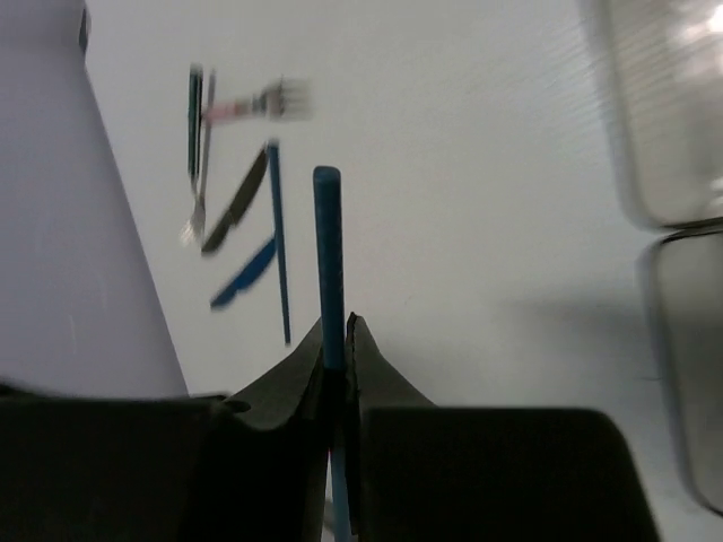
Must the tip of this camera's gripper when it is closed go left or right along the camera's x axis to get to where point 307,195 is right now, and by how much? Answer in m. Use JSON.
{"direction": "left", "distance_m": 0.035}

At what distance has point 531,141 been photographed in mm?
194

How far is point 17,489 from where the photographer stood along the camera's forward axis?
0.030 metres

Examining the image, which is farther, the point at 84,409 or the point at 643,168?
the point at 643,168

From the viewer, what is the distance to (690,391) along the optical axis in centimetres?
17.0

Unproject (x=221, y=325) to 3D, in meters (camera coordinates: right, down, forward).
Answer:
(-0.175, 0.060, 0.552)

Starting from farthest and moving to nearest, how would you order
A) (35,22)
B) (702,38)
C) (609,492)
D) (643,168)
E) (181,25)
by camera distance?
(35,22) > (181,25) > (643,168) > (702,38) > (609,492)

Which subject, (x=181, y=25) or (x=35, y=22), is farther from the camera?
(x=35, y=22)

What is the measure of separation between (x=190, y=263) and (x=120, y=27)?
0.316 metres

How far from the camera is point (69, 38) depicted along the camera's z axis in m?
0.729

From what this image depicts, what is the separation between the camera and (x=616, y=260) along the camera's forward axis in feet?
0.589

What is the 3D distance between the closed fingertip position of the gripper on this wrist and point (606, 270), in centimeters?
11.5

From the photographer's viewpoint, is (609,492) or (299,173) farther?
(299,173)

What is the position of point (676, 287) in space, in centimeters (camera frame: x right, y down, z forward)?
(11.8, 0.4, 16.5)

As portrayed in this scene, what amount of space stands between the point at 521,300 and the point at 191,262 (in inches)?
18.53

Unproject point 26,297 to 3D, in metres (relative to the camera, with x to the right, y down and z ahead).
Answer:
(-0.535, 0.032, 0.698)

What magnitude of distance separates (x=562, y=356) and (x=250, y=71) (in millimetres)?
309

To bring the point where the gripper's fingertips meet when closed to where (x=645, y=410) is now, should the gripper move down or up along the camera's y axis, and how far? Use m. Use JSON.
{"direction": "down", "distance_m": 0.040}

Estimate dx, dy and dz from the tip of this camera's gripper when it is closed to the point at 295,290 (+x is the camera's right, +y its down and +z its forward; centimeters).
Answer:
(-5.1, -0.5, 23.7)

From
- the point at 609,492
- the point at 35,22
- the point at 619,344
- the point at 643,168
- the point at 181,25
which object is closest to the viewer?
the point at 609,492

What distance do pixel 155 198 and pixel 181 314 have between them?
0.179 m

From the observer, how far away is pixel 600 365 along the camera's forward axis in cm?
19.5

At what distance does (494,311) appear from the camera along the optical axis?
0.762ft

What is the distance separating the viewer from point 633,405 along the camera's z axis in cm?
18.9

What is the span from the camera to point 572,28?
0.171 meters

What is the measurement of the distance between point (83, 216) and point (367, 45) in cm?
69.5
